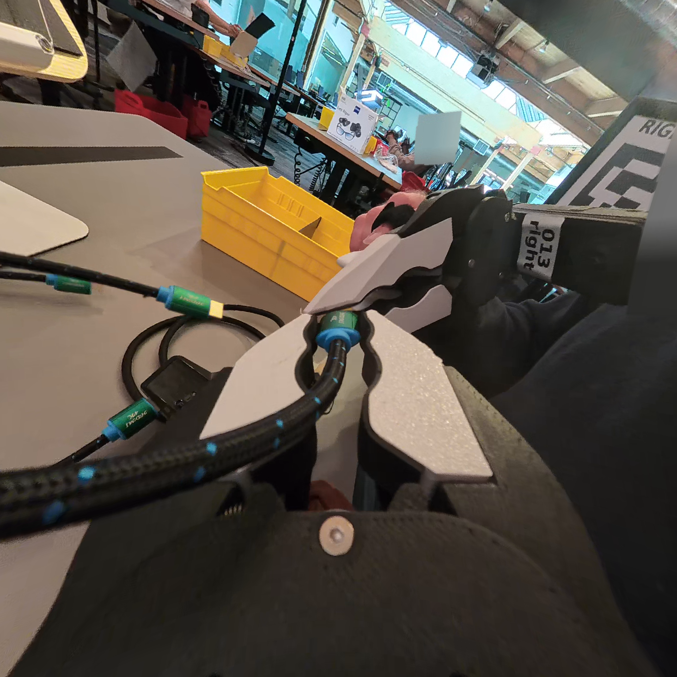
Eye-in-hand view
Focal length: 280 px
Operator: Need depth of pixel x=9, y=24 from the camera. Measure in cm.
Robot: 23.2
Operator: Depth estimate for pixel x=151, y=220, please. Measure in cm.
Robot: 44.7
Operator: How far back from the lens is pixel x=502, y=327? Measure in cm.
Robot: 36.9
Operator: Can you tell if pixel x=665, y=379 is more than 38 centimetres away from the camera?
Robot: No
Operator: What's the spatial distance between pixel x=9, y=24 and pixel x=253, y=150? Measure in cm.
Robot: 380.4
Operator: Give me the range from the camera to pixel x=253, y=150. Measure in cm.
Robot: 338.9
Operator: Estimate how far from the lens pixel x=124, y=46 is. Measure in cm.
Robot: 253.3
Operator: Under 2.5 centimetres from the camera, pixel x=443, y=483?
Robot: No
